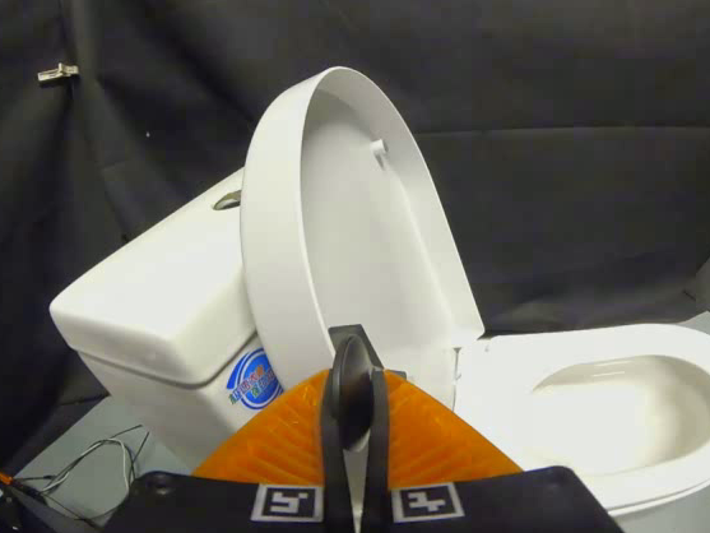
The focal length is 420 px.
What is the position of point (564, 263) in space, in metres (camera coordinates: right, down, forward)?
(0.483, 0.005, 0.887)

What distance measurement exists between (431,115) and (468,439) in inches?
29.10

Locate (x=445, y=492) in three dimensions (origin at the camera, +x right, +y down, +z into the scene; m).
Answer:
(0.018, 0.056, 0.075)

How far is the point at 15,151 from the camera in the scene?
26.79 inches

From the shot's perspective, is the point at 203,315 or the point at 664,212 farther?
the point at 664,212

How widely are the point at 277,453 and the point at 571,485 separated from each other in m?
0.072

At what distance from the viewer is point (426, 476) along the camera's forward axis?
0.089m

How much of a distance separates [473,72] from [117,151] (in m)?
0.823

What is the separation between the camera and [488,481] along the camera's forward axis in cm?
7.7

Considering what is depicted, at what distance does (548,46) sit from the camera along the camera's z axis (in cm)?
60.7

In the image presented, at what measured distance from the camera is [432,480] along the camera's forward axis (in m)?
0.087

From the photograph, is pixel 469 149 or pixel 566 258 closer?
pixel 469 149

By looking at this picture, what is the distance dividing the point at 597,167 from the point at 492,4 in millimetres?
430

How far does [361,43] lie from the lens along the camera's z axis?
66.1 centimetres

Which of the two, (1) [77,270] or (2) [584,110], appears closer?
(2) [584,110]

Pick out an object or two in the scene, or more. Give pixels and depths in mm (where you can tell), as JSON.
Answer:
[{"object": "white tank", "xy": [158, 307], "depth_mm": 166}, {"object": "small white toilet", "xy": [617, 397]}]

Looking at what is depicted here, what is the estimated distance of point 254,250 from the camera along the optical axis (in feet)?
0.491

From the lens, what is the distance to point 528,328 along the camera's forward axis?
1.014 metres
